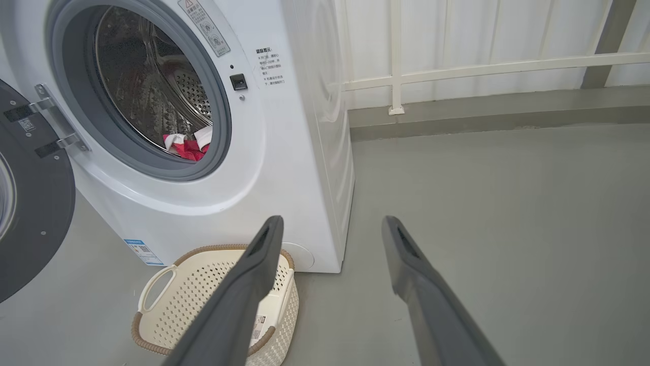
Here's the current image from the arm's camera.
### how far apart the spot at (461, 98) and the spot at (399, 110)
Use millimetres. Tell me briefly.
The real-world distance between the spot at (461, 98) and the spot at (399, 110) is approximately 348 millimetres.

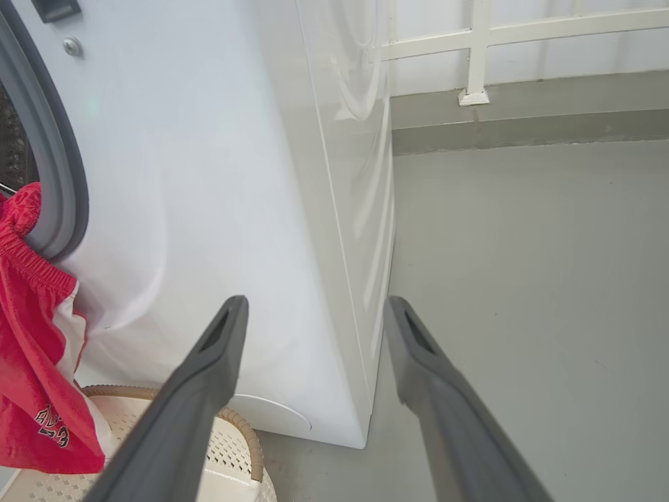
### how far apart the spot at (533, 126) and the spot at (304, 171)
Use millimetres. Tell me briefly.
The real-world distance between the spot at (533, 126) and the spot at (304, 171) is approximately 875 millimetres.

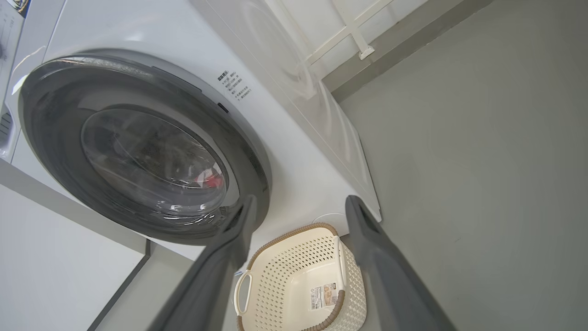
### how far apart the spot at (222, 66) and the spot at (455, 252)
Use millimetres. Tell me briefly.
The real-world distance between the spot at (222, 66) and the spot at (455, 252) is approximately 543 millimetres.

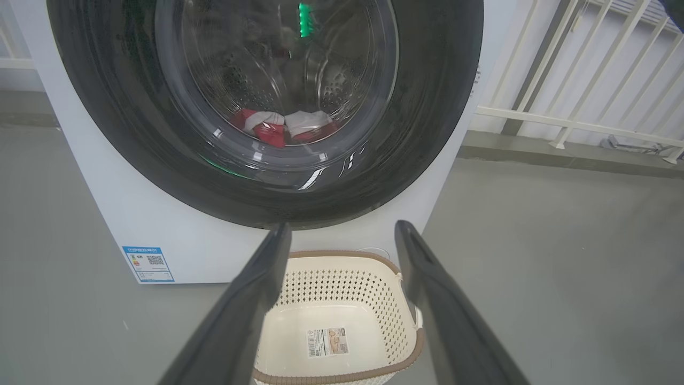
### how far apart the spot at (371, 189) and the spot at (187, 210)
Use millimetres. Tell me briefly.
The real-world distance between the spot at (371, 189) and the spot at (187, 210) is approximately 316 millimetres.

